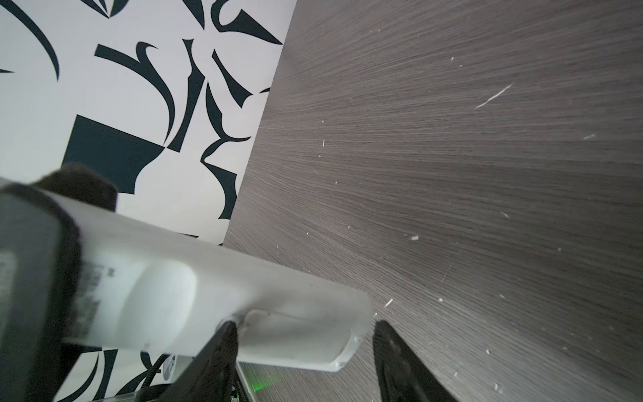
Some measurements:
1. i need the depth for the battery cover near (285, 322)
about 10.3 cm
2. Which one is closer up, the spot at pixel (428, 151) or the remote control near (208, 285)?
the remote control near (208, 285)
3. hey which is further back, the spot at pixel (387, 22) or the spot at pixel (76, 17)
the spot at pixel (76, 17)
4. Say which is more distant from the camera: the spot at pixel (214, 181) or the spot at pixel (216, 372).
the spot at pixel (214, 181)
